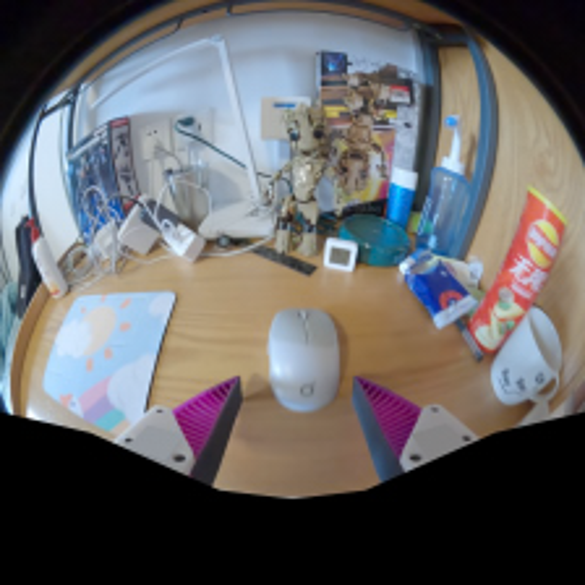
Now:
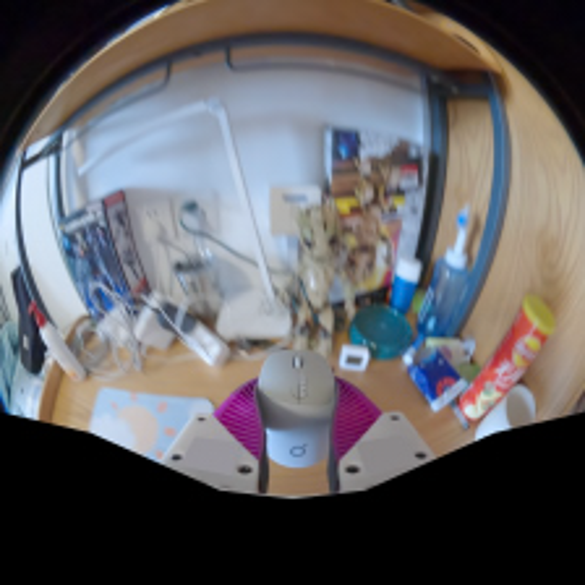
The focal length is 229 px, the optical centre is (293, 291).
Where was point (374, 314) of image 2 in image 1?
[367, 221]
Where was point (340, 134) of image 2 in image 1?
[328, 54]
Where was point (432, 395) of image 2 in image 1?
[434, 308]
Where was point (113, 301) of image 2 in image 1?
[106, 217]
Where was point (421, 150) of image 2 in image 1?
[411, 75]
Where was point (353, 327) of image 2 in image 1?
[342, 227]
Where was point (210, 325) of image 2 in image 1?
[193, 227]
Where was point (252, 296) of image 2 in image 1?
[240, 205]
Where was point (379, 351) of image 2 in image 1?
[371, 250]
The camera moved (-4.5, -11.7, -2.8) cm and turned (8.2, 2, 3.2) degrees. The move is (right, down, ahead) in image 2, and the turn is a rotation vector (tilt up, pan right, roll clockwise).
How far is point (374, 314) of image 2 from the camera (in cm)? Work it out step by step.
In image 1: (367, 221)
Lens distortion: too large to triangulate
Estimated depth ~ 41.8 cm
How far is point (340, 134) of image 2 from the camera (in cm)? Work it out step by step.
In image 1: (328, 54)
Lens distortion: too large to triangulate
Estimated depth ~ 28.5 cm
